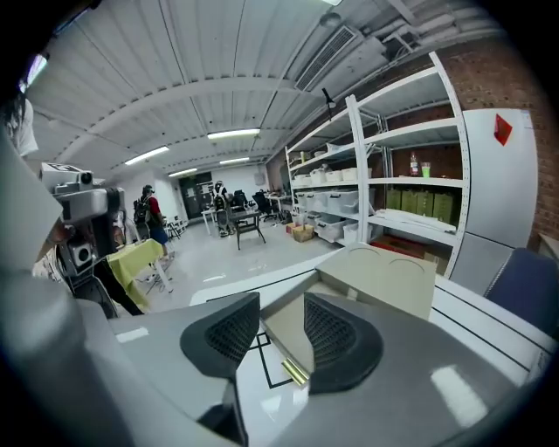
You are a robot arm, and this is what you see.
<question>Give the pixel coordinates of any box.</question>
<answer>384,274</answer>
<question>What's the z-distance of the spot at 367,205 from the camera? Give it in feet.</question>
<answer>around 4.3 feet</answer>
